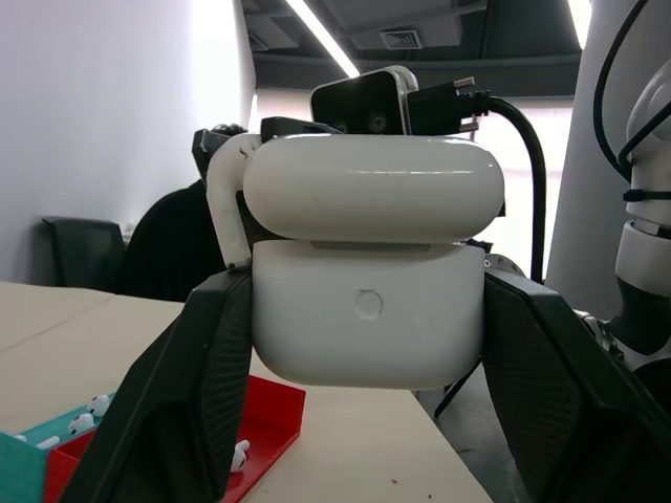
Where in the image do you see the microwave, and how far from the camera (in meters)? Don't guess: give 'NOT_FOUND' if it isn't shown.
NOT_FOUND
Estimate the distance that separates the white case at pixel x=367, y=315 and the point at x=646, y=337. Measure in meters. Don't guess: give 'NOT_FOUND' if it isn't shown.
0.34 m
Give me the range from the camera to the point at x=612, y=474. Measure in meters.
0.06 m
Roughly how far is the point at x=472, y=304 from the point at x=611, y=332 in the actual scene (meters)?
0.35 m
